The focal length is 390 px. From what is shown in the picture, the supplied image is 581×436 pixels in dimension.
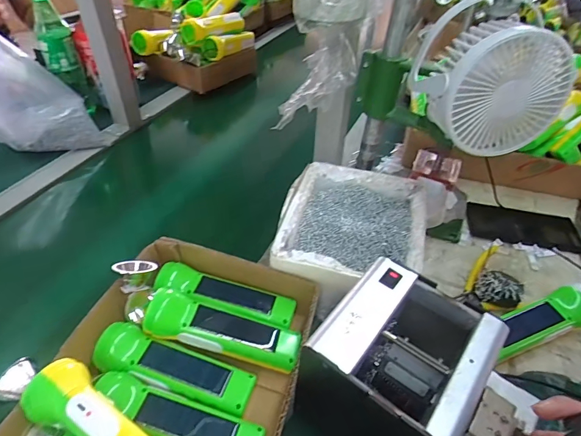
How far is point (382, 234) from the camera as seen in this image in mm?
464

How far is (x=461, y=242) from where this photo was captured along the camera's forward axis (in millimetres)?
574

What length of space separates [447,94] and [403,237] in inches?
6.60

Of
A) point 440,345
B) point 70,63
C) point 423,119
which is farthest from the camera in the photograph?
point 70,63

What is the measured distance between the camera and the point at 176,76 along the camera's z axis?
2.920ft

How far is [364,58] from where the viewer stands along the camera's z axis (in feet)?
1.700

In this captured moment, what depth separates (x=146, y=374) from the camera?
37.7cm

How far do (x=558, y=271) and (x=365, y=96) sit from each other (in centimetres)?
35.5

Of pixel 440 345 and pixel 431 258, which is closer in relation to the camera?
pixel 440 345

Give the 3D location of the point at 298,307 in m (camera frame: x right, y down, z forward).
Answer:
(0.010, 0.107, 0.460)

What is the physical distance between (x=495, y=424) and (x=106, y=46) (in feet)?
2.518

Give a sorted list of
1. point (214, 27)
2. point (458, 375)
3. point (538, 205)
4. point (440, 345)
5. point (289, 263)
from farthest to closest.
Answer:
point (214, 27), point (538, 205), point (289, 263), point (440, 345), point (458, 375)

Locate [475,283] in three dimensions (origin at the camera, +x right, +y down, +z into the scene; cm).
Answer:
(24.1, 8.5, 50.3)

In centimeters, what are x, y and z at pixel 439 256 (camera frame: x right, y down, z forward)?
(21.5, 5.5, 56.0)

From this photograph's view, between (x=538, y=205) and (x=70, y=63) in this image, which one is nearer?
(x=538, y=205)

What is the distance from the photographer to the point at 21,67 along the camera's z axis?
2.231ft

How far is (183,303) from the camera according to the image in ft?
1.335

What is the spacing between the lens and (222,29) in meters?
0.903

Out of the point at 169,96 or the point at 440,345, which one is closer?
the point at 440,345

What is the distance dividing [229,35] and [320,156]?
490 mm

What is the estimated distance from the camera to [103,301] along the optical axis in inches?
15.89

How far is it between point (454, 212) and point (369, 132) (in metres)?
0.171

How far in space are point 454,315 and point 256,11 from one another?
44.76 inches
